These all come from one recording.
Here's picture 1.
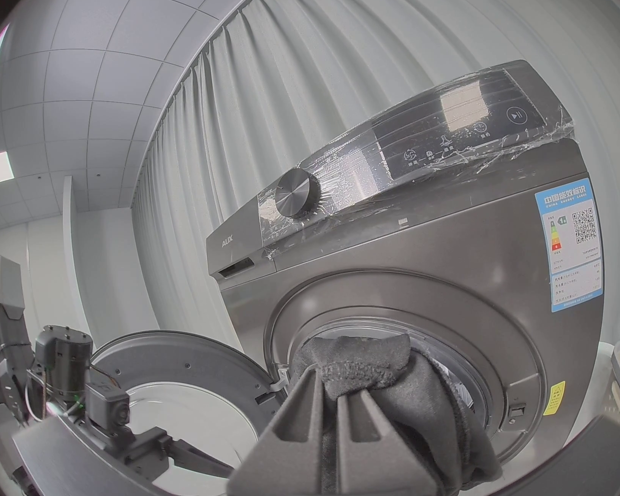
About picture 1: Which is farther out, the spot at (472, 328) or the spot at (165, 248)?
The spot at (165, 248)
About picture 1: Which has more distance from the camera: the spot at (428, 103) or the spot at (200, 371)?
The spot at (200, 371)
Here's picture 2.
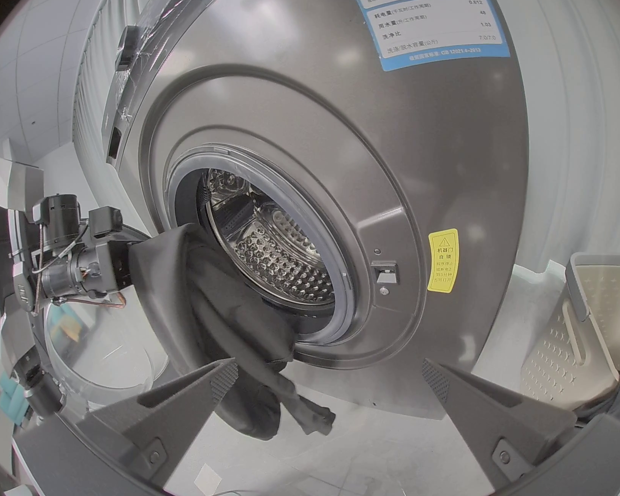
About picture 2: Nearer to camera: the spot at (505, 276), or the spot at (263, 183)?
The spot at (505, 276)
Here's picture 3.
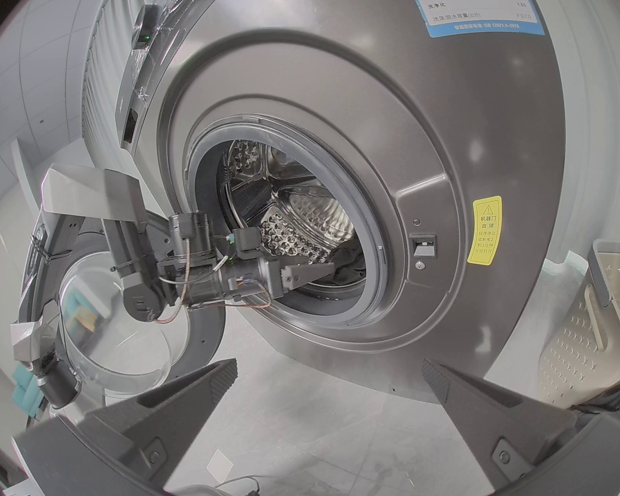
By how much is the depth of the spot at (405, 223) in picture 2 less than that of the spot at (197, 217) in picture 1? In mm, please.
1257 mm
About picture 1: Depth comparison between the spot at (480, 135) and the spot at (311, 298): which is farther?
The spot at (311, 298)
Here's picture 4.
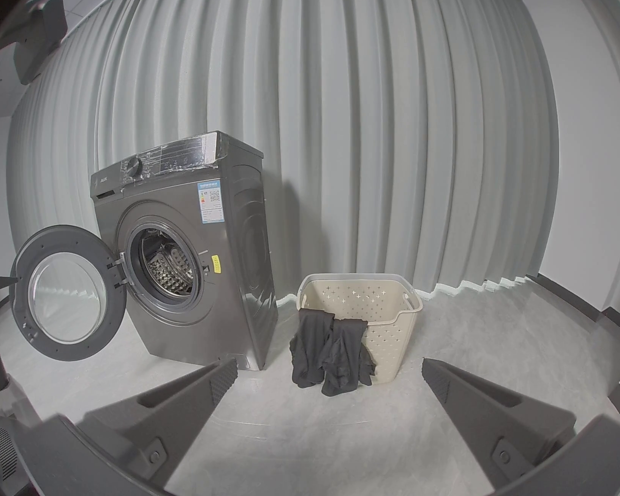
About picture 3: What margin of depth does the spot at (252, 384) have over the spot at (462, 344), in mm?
408 mm
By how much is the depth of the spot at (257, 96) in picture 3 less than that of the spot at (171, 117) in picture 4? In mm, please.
750 mm
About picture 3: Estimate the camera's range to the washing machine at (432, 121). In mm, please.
90 mm
